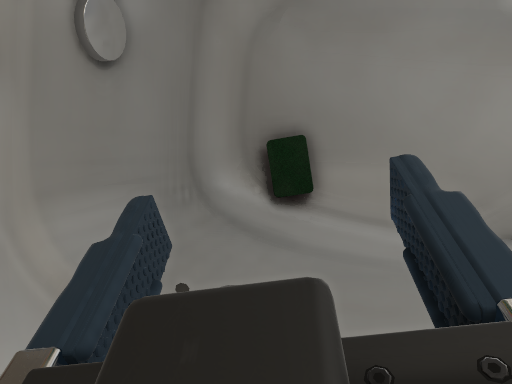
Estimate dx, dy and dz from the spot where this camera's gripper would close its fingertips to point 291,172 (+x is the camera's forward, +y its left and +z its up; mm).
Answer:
(455, -51, 37)

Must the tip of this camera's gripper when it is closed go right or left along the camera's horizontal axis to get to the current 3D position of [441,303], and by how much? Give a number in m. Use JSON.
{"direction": "right", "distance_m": 0.046}

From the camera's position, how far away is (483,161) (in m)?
0.60

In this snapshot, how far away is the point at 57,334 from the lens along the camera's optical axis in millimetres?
98

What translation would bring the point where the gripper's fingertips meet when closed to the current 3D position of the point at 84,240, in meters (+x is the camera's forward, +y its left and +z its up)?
(0.189, 0.163, -0.039)

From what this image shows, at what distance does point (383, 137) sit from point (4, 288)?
1.784 ft

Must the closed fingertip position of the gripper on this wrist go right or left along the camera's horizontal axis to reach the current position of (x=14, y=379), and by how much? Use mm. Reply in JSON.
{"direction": "left", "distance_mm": 62}

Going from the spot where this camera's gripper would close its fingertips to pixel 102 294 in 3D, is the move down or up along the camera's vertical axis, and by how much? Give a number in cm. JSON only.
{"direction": "down", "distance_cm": 2.4}

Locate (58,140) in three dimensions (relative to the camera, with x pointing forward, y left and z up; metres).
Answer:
(0.348, 0.181, 0.047)

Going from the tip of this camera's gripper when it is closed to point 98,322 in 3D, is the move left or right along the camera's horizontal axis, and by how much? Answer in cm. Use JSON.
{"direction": "left", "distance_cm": 4.9}

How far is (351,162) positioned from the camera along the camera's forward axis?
0.63 m

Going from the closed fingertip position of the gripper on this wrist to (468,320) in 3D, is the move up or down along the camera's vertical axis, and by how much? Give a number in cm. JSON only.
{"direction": "down", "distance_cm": 2.5}

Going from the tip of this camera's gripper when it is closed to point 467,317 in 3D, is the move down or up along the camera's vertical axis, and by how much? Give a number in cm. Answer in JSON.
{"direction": "down", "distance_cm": 2.2}

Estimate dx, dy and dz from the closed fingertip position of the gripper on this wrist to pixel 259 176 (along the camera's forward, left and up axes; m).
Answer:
(0.489, 0.001, 0.032)

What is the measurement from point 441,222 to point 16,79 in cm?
33.3

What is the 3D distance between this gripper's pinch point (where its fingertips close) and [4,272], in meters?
0.26

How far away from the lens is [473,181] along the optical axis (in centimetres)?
60.6

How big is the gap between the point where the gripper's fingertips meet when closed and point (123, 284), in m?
0.07

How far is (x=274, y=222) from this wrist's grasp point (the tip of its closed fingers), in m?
0.45

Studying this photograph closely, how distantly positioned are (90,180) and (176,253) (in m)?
0.12
